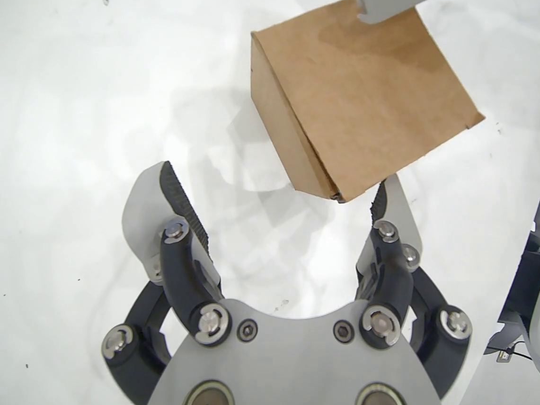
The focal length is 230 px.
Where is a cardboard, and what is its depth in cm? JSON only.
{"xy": [352, 100], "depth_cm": 10.0}
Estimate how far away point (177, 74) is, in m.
0.16
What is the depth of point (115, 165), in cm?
15.3
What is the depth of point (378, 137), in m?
0.10
